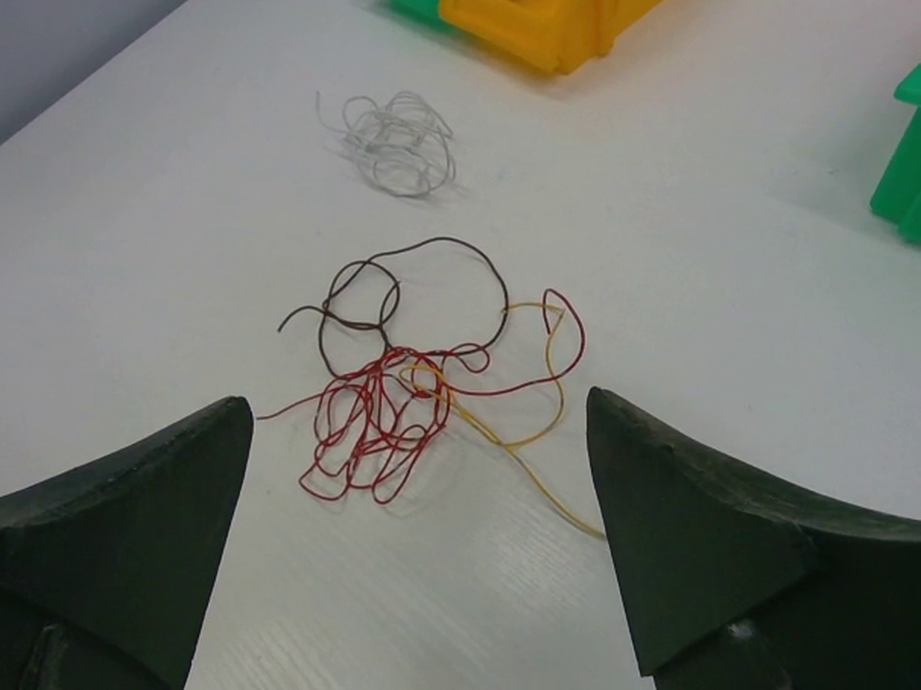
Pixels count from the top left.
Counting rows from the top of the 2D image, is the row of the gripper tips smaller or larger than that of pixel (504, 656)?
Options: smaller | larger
smaller

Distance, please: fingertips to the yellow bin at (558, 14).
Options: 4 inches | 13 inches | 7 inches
13 inches

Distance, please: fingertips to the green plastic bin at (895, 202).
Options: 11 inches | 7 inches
11 inches

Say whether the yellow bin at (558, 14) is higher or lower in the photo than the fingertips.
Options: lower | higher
higher

